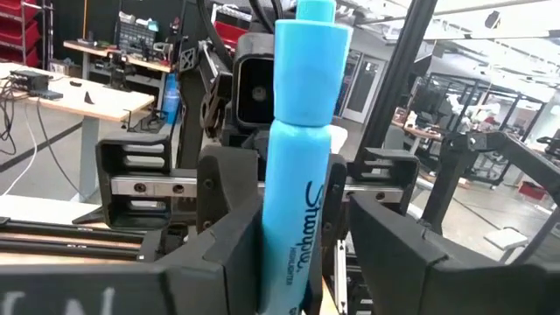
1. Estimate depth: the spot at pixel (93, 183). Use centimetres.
206 cm
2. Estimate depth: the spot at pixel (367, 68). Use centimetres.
484 cm
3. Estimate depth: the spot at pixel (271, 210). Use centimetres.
8 cm
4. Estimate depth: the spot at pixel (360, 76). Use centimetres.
488 cm
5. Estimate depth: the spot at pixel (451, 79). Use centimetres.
481 cm
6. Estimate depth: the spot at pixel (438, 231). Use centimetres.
72 cm
